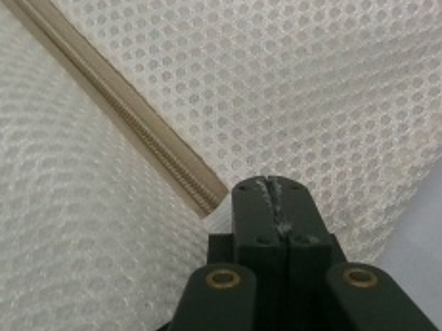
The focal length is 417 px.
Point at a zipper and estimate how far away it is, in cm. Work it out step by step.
Pixel: (96, 77)
Endpoints: (92, 94), (117, 71)
Apparent span = √((117 − 92)² + (94 − 71)²) = 34 px
Actual span ≈ 1.1 cm
Distance = focal length × actual span / apparent span = 417 × 1.1 / 34 = 13.5 cm
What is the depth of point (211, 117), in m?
0.115
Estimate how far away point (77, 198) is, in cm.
10.3
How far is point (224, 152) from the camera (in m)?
0.111
